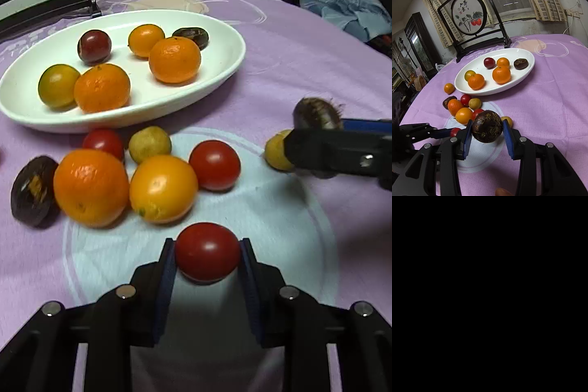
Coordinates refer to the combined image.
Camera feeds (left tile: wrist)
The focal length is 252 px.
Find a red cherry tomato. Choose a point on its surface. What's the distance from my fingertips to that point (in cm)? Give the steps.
Where the fingertips would meet: pixel (205, 246), depth ≈ 13.1 cm
Red cherry tomato: pixel (207, 252), depth ≈ 10.5 cm
Forward = object depth - fingertip depth = 10.5 - 13.1 = -2.6 cm
Right of the fingertips ≈ 0.1 cm
Down from the fingertips ≈ -0.4 cm
Distance = sqrt(forward^2 + right^2 + down^2) = sqrt((-2.6)^2 + 0.1^2 + (-0.4)^2) = 2.6 cm
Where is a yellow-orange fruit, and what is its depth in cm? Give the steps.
Location: (162, 189)
Opposite edges: (151, 224), (174, 156)
Size in the image = sqrt((174 - 151)^2 + (224 - 156)^2) = 72 px
Physical size ≈ 3.7 cm
Depth = focal length * physical size / size in the image = 252 * 3.7 / 72 = 13.0 cm
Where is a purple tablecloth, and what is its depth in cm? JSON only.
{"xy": [288, 56], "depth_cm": 27.3}
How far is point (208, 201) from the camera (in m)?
0.150
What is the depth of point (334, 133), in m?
0.092
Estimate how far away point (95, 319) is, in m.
0.061
